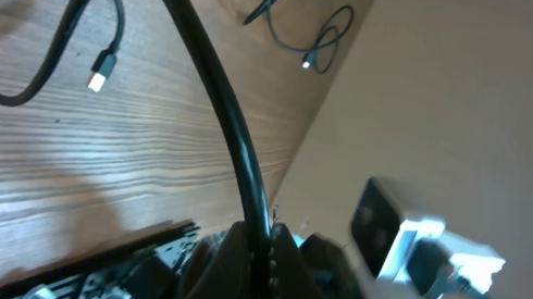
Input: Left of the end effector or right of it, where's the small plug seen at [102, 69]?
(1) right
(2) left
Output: 2
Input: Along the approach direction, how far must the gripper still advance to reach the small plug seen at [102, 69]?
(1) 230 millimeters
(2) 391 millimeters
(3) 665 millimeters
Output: 1
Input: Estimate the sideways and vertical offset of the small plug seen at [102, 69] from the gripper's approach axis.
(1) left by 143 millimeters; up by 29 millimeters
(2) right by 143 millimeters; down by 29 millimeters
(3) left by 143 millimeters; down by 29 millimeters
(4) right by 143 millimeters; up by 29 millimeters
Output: 3
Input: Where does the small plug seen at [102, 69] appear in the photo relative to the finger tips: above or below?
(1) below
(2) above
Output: 2
